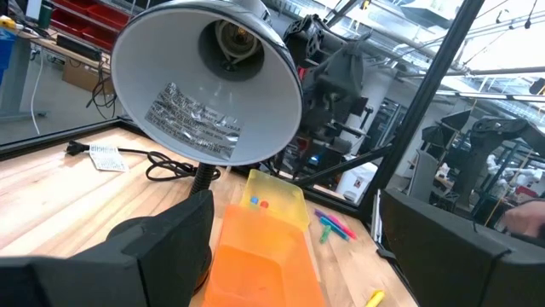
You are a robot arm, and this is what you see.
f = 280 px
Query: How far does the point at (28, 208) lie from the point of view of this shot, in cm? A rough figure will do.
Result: 34 cm
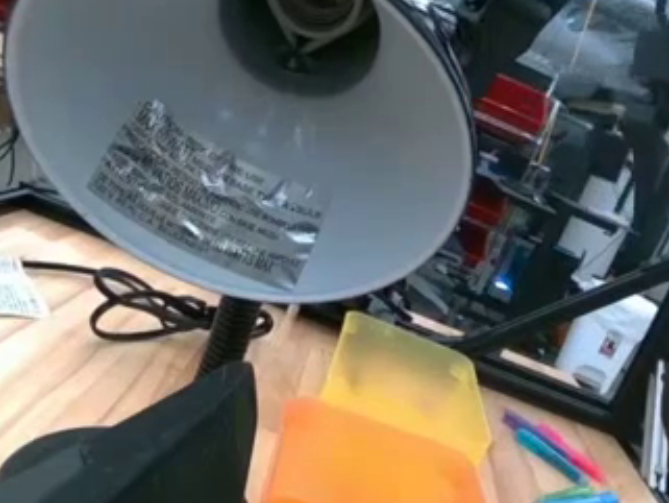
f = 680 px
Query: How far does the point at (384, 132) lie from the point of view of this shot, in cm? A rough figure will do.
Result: 24 cm
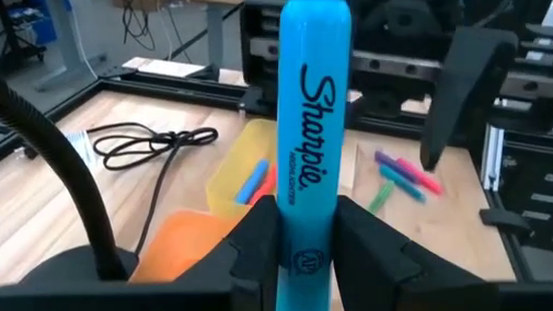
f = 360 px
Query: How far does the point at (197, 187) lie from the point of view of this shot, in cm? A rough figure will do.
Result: 51 cm
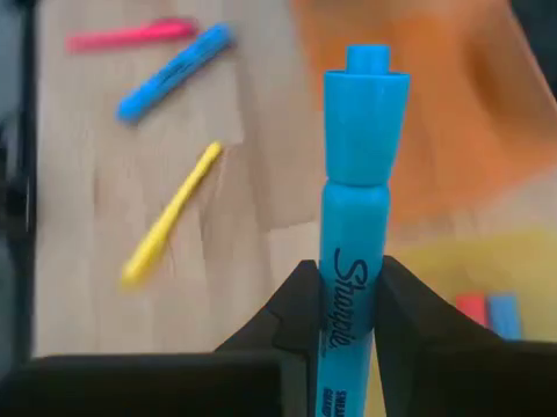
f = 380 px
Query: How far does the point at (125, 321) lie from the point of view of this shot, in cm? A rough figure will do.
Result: 30 cm
